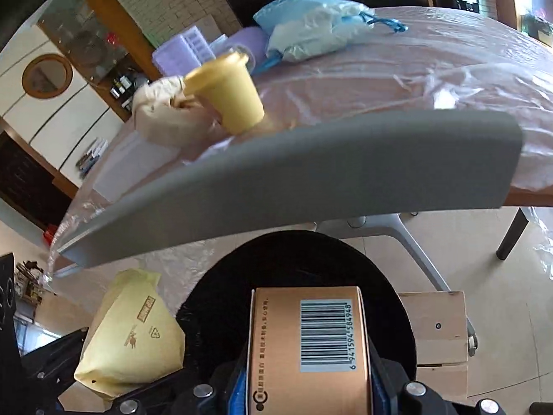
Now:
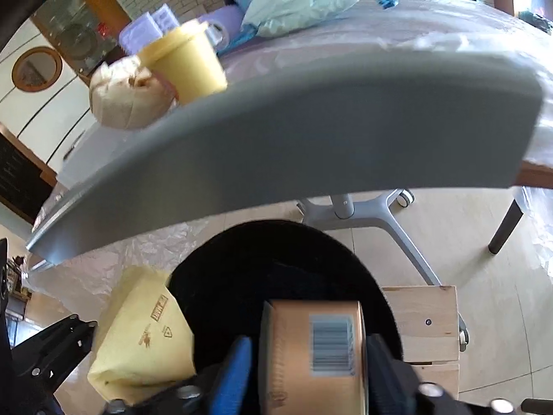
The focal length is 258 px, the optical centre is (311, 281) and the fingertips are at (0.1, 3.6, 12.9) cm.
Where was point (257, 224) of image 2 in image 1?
[273, 235]
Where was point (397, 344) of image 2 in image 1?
[411, 347]
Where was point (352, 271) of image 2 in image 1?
[360, 271]
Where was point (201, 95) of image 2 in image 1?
[245, 122]
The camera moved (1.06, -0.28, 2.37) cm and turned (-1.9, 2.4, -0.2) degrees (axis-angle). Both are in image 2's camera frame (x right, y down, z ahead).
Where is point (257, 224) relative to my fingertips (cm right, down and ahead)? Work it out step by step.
Match in image 1: (273, 235)
Lens distortion: too large to triangulate
Depth ≈ 20.8 cm
Right of the camera ≈ -4.5 cm
Down from the camera ≈ -4.7 cm
Offset = (right, down, depth) - fingertips = (-4.5, -4.7, 20.8) - (0.1, 3.6, 12.9) = (-4.6, -8.3, 7.9) cm
Between the fingers? no
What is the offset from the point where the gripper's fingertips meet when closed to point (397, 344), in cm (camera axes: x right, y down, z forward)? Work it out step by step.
Match in image 1: (411, 347)
Lens distortion: small
Without the rotation = (411, 347) rotated by (1.9, -2.4, 0.2) degrees = (398, 337)
Parallax in y = 337 - 344 = -7 px, too small to triangulate
Depth ≈ 14.8 cm
Right of the camera ≈ 5.3 cm
Down from the camera ≈ 3.9 cm
Offset = (right, down, depth) - fingertips = (5.3, 3.9, 14.8) - (0.1, 3.6, 12.9) = (5.2, 0.3, 1.9) cm
Between the fingers? no
